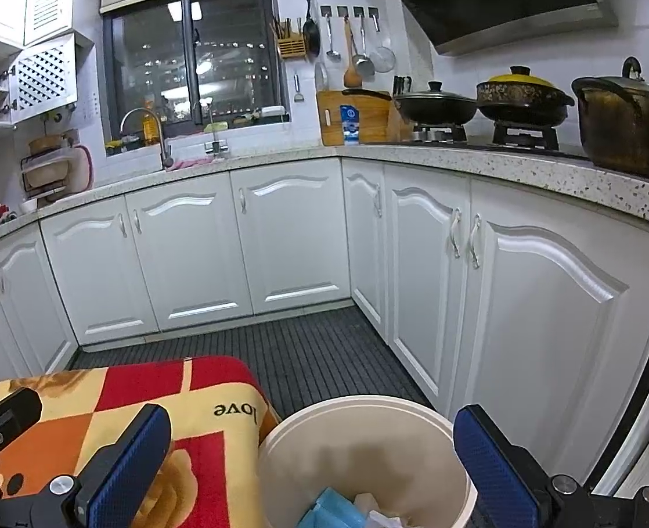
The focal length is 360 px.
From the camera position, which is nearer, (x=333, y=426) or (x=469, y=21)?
(x=333, y=426)

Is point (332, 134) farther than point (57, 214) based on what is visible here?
Yes

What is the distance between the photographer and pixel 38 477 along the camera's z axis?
244mm

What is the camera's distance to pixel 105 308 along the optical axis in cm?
140.7

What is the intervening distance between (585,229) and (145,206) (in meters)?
1.436

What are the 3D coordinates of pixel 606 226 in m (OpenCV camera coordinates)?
(0.355, -0.061, 0.349)

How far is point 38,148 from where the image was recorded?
54.51 inches

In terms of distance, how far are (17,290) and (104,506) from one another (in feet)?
4.699

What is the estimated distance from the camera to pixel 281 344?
1.425 m

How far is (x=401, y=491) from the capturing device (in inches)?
18.63

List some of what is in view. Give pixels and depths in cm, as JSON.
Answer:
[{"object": "cream bucket", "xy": [443, 455], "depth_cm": 39.0}, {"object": "dark ribbed floor", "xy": [304, 345], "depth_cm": 141.1}]

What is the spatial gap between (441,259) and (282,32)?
157.5 centimetres

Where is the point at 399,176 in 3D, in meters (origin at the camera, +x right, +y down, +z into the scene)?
(0.205, -0.242, 0.957)

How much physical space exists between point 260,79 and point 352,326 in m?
1.497

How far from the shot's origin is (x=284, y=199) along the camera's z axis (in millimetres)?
1460

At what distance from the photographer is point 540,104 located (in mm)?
671

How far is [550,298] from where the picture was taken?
18.67 inches
